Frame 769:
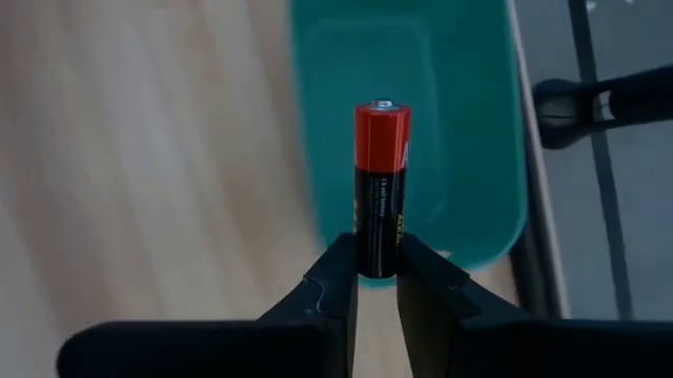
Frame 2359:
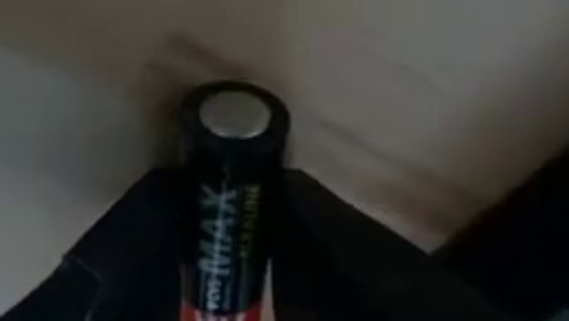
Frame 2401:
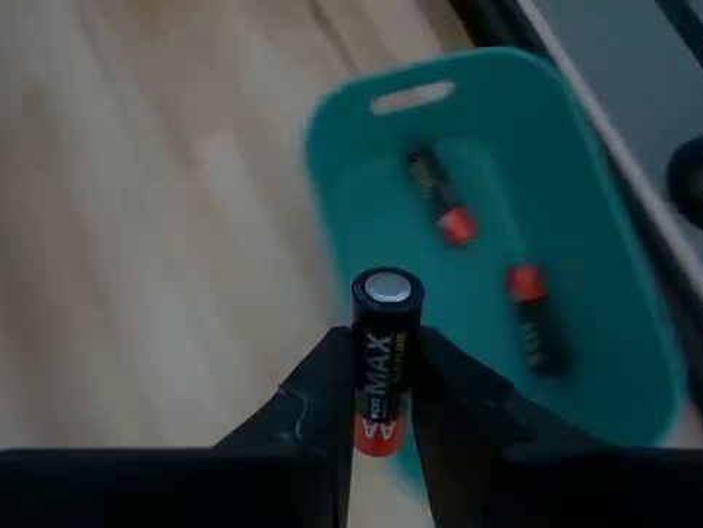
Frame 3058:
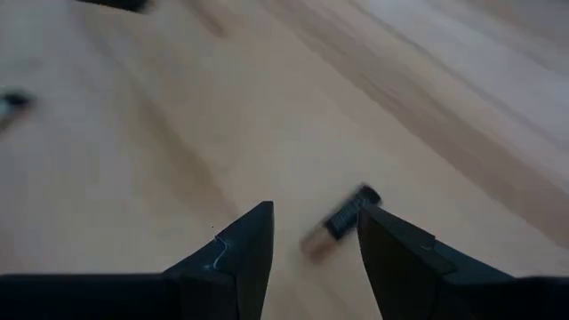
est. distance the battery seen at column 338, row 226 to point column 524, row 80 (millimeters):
146
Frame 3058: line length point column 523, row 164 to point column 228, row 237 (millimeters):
167
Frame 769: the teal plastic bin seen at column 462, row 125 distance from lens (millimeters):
197
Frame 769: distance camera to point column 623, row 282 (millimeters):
1144
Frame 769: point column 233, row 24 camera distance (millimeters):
187
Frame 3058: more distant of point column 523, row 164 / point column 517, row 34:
point column 517, row 34
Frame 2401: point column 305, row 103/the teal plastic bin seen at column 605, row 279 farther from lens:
point column 305, row 103
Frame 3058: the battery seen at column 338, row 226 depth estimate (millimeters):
158
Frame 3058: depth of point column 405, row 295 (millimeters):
69
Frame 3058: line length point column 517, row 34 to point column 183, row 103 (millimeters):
231
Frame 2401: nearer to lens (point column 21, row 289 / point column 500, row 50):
point column 500, row 50
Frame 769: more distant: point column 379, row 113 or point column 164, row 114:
point column 164, row 114
